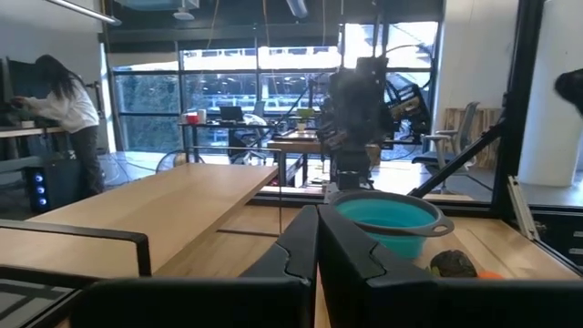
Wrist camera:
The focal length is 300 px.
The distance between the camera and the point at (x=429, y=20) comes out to 4.10 meters.
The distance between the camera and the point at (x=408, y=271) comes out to 0.06 meters.
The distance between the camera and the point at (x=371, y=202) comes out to 0.57 meters.
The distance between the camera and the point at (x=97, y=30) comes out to 4.57 meters.
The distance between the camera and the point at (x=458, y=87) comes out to 3.92 meters.
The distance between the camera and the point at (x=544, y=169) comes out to 3.58 meters.
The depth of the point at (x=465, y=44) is 3.84 meters.
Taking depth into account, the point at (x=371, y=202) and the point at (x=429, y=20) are 4.47 meters apart.
